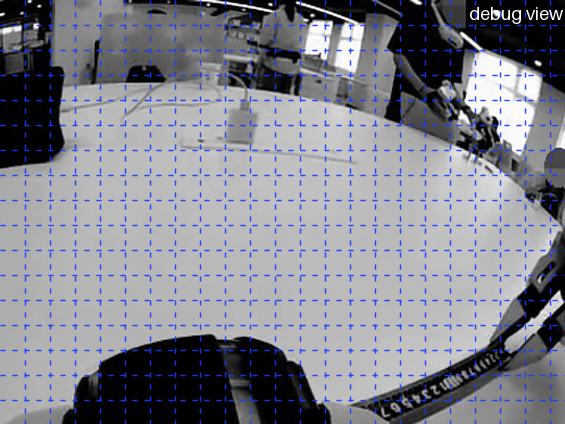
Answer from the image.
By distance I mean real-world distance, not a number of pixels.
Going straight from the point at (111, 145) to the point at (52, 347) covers 13.5 in.
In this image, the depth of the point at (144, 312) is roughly 7.1 in.
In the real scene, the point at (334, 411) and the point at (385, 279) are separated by 8.1 in, point to point.
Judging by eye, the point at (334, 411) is 3.5 in from the camera.
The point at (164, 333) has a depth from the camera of 6.8 in.
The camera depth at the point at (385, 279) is 11.0 in.
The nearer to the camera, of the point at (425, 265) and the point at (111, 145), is the point at (425, 265).
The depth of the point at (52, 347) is 5.3 in.
